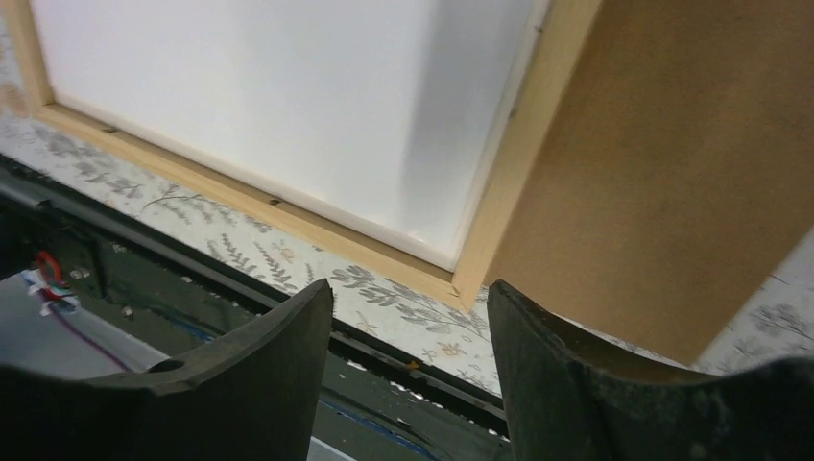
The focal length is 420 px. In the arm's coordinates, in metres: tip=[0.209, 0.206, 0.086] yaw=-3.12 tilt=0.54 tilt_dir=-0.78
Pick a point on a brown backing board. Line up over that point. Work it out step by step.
Brown backing board: at (665, 208)
Where the gripper would land: (470, 200)
Gap right in the picture ≈ 0.088 m
Gap up in the picture ≈ 0.009 m
Picture right, in the arm's axes = (cos(yaw), sin(yaw)) = (cos(-3.12), sin(-3.12)) = (-1.000, -0.022)
Picture up, in the arm's axes = (-sin(yaw), cos(yaw)) = (0.022, -1.000)
Move = gap right · picture right + gap up · picture up = 0.088 · (-1.000, -0.022) + 0.009 · (0.022, -1.000) = (-0.088, -0.011) m
Goal = tip + move = (0.209, 0.206) + (-0.088, -0.011) = (0.121, 0.195) m
Length of the move = √((-0.088)² + (-0.011)²) = 0.089 m
Lined up already (within 0.02 m)? 0.089 ≥ 0.02, so no
